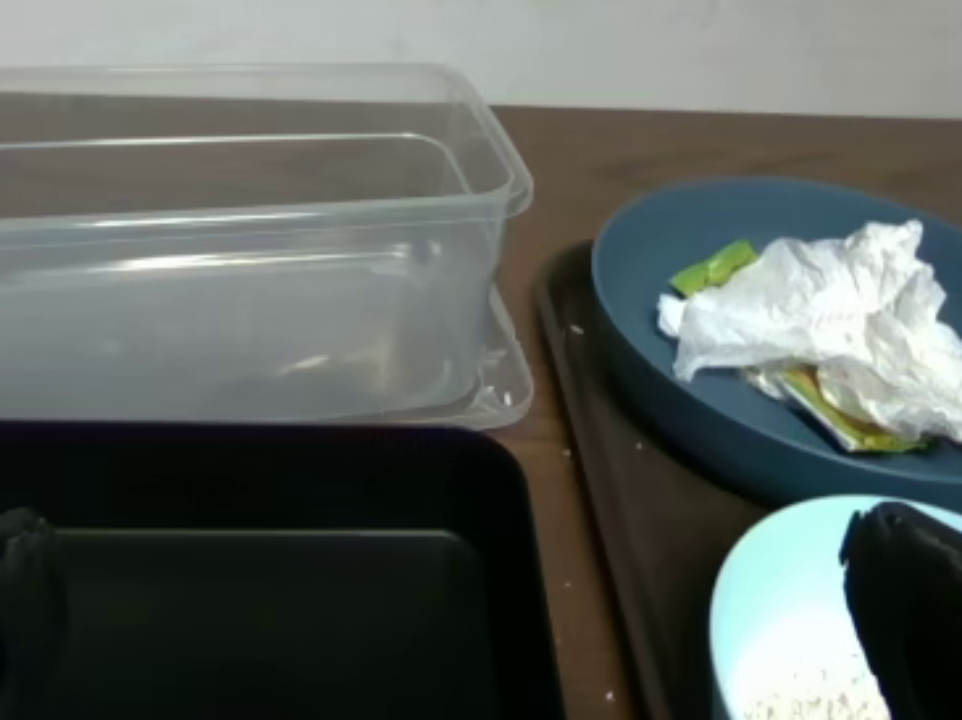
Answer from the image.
Centering the claw on the bowl at <779, 618> means moving it 4 inches right and 5 inches down.
The left-right offset of the black tray at <306, 582> with respect to the end effector is 2 inches left.
The left-right offset of the brown serving tray at <674, 516> with respect to the end effector is 3 inches right.
In the end effector's frame, the black tray at <306, 582>'s up/down displacement from the approach line is 6 inches down.
The straight-line distance between the gripper tips and the tissue is 12 inches.
Measured along the approach axis, the fingertips are short of the black tray at <306, 582> by 5 inches.
